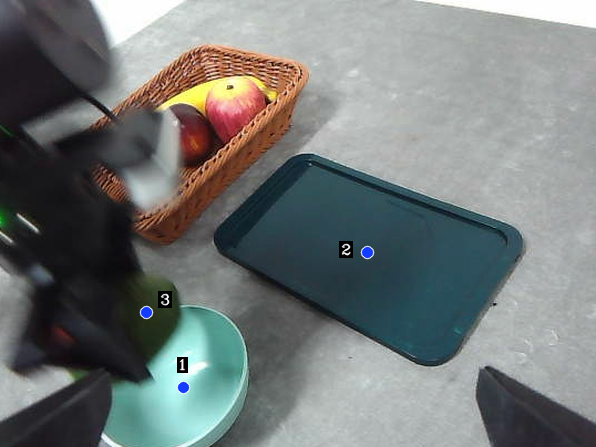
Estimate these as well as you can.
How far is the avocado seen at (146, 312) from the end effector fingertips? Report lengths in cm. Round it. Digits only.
20
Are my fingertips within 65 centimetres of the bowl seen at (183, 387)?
yes
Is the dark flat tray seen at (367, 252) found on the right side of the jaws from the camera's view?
yes
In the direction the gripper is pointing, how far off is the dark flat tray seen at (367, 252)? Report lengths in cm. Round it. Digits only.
34
